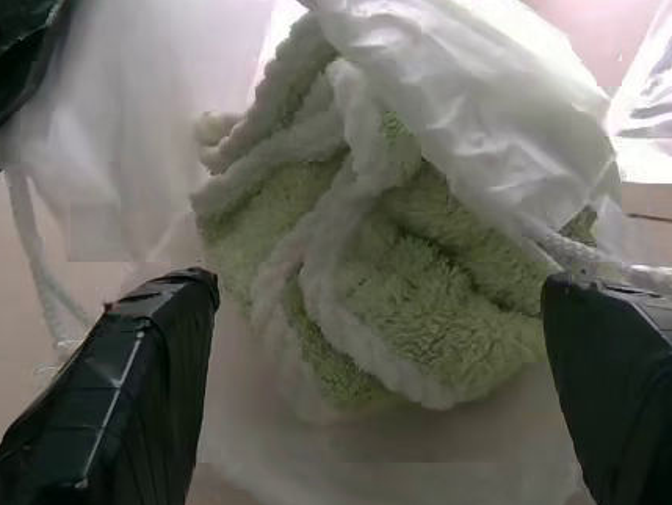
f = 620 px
Along the viewing direction, how far away is the pale green towel at column 400, row 286, in cm? Format: JSON
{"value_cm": 14.9}
Is distance camera to the spot at pixel column 652, row 130 smaller than 9 centimeters? Format: JSON
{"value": false}
Estimate depth: the spot at pixel column 519, row 112. Measure in cm. Format: JSON
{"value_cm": 10.2}
Quick one: the spot at pixel column 52, row 52 or the spot at pixel column 658, row 119, which is farther out from the camera? Format: JSON
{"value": "spot at pixel column 658, row 119"}
What's the depth of the spot at pixel column 339, row 19 in this frame, in cm? Format: JSON
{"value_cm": 9.5}
Estimate how far from the lens the spot at pixel column 124, row 308 is. Measure in cm. Format: JSON
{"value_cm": 7.7}
How far away from the viewer does the spot at pixel column 657, row 446 sit, in cm? Format: JSON
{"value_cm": 6.7}
